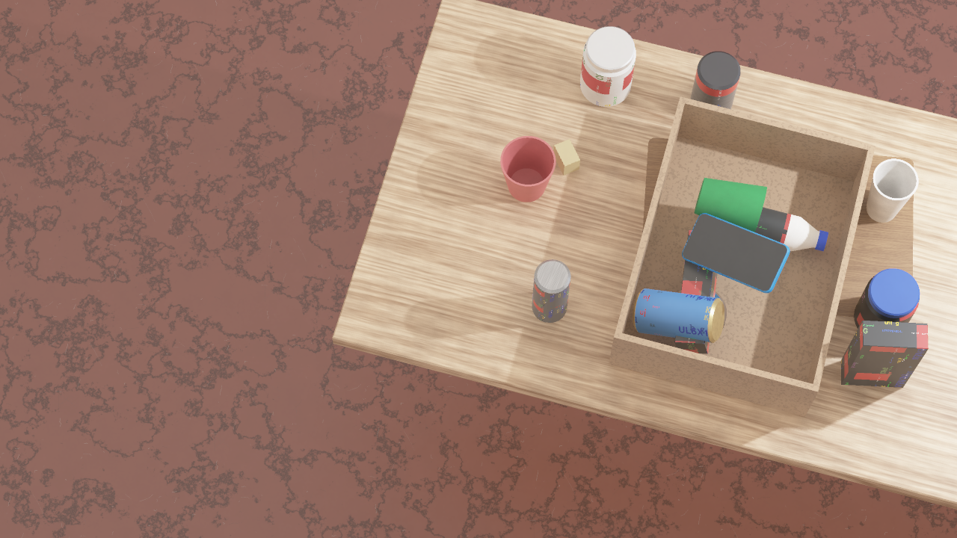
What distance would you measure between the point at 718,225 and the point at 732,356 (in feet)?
0.665

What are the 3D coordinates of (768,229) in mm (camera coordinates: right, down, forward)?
(436, -59, 2973)

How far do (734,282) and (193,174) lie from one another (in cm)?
129.1

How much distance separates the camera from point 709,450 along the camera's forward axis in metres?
3.651

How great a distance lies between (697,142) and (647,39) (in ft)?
3.011

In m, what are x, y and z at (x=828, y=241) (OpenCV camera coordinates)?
(0.535, -0.042, 3.020)

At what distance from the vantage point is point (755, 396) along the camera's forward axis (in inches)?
114.22

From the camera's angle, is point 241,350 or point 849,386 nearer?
point 849,386

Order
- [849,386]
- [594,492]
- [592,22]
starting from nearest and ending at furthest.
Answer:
1. [849,386]
2. [594,492]
3. [592,22]

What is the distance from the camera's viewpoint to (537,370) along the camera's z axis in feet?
9.673

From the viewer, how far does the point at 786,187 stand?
120.18 inches

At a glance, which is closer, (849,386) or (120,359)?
(849,386)

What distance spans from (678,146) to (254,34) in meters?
1.200

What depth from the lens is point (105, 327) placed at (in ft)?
12.262

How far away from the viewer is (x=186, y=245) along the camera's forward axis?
3.798 meters

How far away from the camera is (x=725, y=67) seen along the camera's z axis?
299.5cm

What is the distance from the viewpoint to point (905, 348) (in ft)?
9.108
